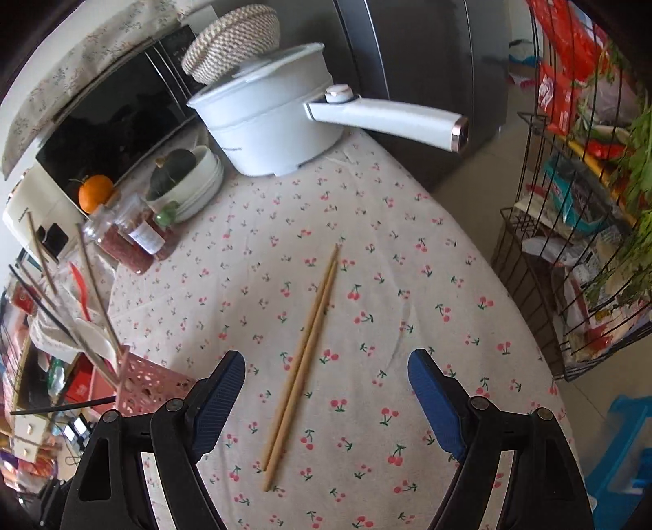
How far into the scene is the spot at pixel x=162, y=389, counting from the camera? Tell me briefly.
The depth is 189 mm.
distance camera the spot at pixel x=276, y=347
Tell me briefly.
Approximately 234 mm.
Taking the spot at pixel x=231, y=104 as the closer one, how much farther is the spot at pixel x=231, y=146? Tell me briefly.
Estimated 74 mm.
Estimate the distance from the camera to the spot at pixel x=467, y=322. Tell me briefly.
Estimated at 190 mm.
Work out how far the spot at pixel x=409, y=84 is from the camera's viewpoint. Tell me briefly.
The camera is 355 mm from the spot at pixel x=409, y=84.
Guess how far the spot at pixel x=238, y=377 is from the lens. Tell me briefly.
About 105 mm from the camera.
